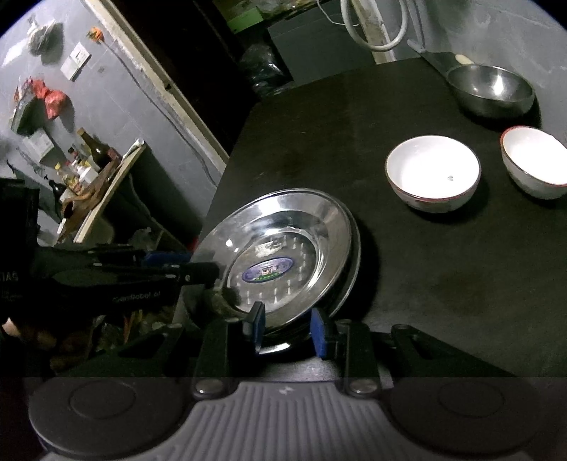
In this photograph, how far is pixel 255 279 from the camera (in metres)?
0.20

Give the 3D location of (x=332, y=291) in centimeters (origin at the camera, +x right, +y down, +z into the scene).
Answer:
(2.7, 2.9, 15.8)

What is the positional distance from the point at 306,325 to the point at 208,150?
940 millimetres

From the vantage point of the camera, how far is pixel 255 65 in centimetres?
139.8

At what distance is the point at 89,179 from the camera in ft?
2.95

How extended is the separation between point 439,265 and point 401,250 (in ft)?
0.11

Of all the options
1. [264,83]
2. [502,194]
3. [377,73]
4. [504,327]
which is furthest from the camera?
[264,83]

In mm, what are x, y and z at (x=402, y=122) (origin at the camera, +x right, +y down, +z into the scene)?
(147, -156, 287)

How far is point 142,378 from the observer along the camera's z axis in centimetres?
5.2

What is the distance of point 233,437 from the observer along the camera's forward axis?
0.126 feet

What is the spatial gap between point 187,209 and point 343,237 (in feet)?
3.81

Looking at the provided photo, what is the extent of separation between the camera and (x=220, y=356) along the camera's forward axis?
0.07 meters

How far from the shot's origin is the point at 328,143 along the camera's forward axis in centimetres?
32.4

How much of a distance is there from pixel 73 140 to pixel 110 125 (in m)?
0.27

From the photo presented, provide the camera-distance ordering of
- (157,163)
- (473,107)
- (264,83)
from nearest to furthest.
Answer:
(473,107), (157,163), (264,83)

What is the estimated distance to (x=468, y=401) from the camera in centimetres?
4.1

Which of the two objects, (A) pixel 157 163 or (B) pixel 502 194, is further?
(A) pixel 157 163

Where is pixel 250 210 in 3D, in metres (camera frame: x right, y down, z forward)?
(-0.034, -0.030, 0.238)

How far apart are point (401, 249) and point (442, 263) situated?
0.121 ft

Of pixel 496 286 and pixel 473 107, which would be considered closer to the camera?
pixel 496 286

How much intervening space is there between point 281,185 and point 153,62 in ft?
2.60

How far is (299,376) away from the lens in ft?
0.56

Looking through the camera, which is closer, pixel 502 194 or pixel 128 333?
pixel 502 194
